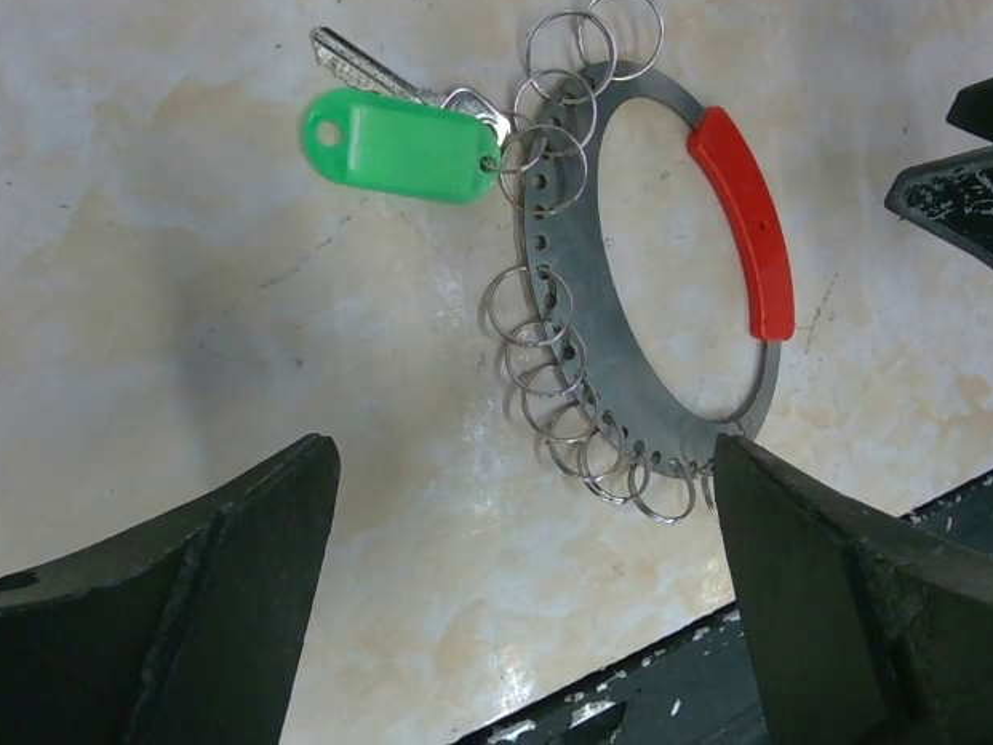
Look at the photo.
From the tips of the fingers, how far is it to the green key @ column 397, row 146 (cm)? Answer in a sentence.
Right now, the green key @ column 397, row 146 is 7.9cm from the gripper tips.
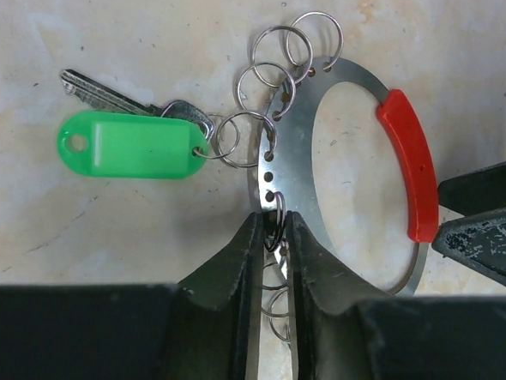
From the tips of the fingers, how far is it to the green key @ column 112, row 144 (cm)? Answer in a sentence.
Right now, the green key @ column 112, row 144 is 6.7cm from the gripper tips.
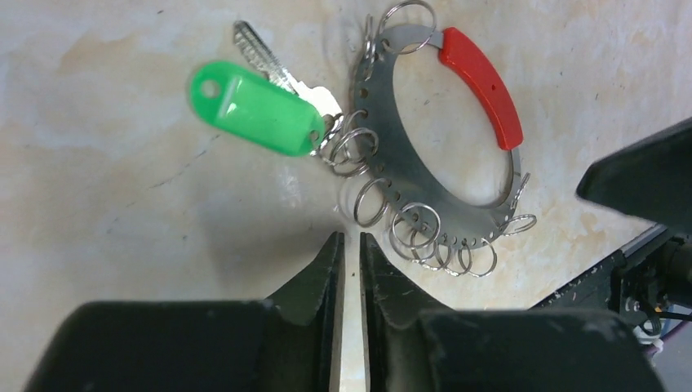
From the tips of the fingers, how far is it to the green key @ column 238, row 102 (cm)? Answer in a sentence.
Right now, the green key @ column 238, row 102 is 7.1cm from the gripper tips.
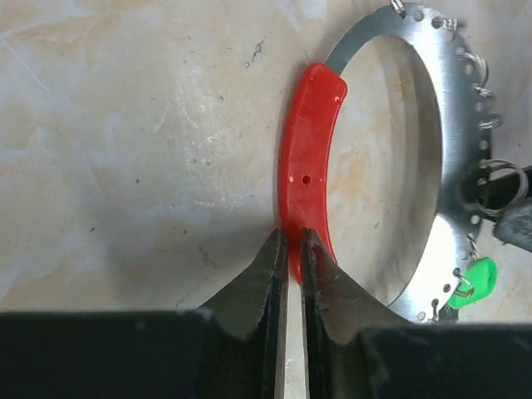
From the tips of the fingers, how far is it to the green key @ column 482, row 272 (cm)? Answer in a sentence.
Right now, the green key @ column 482, row 272 is 13.6cm from the gripper tips.
